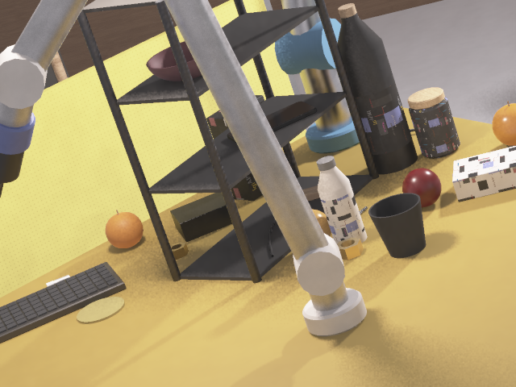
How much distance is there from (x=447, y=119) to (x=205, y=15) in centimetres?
79.5

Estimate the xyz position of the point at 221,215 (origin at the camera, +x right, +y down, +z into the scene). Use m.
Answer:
(-0.067, 0.040, 3.213)

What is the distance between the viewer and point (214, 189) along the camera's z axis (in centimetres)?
290.7

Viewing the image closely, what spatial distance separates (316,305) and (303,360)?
99 mm

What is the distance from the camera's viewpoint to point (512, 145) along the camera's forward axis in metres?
3.13

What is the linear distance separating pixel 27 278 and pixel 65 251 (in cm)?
9.8

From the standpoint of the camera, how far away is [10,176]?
2546 millimetres

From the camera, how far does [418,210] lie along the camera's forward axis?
2.83m

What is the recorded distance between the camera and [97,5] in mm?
2882

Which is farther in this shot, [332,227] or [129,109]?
[129,109]

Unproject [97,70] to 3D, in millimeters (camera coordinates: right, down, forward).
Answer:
(-264, -203, 2921)

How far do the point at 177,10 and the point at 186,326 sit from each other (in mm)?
600

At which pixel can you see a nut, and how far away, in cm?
[350,248], 290.5 cm

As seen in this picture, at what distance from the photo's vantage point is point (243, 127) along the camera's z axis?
2.57 meters

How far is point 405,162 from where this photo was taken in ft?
10.51

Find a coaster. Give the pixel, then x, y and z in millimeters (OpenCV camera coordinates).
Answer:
(101, 310), at (-269, 200, 3035)

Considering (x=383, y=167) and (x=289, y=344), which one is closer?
(x=289, y=344)

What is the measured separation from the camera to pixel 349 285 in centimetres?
281.8

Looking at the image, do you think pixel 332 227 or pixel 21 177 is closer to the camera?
pixel 332 227
